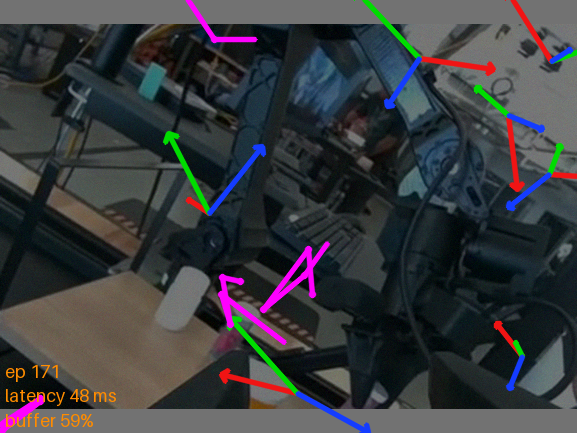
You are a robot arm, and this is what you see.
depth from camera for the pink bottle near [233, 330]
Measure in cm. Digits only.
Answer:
49.4
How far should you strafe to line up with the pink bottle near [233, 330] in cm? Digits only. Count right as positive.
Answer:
-7.3
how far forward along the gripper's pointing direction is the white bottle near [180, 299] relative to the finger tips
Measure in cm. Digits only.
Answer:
36.2
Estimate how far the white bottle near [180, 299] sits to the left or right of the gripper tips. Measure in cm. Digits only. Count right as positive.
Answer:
-12.5
